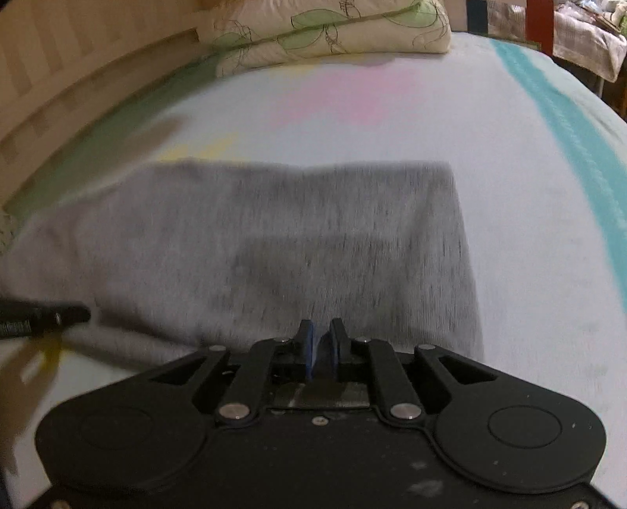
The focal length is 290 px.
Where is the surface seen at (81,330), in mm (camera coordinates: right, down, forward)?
(-198, 55, 177)

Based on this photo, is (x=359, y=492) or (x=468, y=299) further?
(x=468, y=299)

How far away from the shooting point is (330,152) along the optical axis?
0.935 feet

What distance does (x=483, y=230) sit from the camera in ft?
0.61

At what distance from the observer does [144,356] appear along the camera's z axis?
14.6cm

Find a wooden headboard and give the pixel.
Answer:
(58, 78)

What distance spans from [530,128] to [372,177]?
9.97 inches

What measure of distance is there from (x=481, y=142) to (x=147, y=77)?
3.429 feet

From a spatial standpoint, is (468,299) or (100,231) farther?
(100,231)

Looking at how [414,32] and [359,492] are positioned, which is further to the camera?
[414,32]

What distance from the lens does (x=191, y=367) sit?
7.9 cm

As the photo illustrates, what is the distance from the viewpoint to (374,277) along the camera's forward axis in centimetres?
16.6

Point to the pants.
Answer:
[294, 250]

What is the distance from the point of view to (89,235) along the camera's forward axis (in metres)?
0.25

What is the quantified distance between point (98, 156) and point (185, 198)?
50.3 centimetres

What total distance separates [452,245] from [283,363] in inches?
5.32

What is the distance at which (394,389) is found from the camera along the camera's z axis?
6.6 centimetres

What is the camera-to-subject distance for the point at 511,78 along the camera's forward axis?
392mm

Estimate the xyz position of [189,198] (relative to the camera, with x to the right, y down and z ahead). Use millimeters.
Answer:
(-121, -62, 248)
